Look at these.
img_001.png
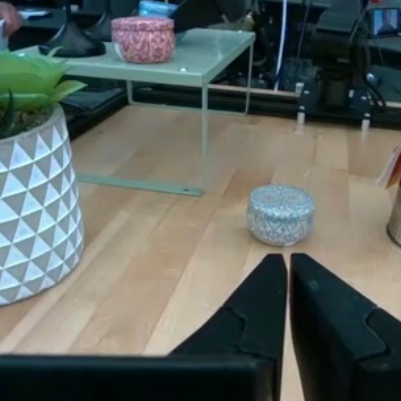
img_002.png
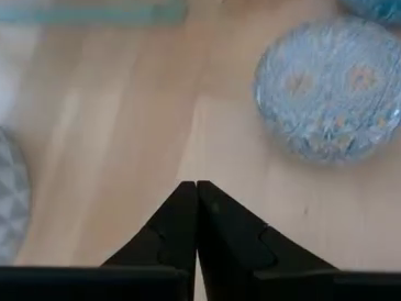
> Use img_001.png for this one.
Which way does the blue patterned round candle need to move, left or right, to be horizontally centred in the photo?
left
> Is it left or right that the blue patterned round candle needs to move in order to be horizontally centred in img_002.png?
left
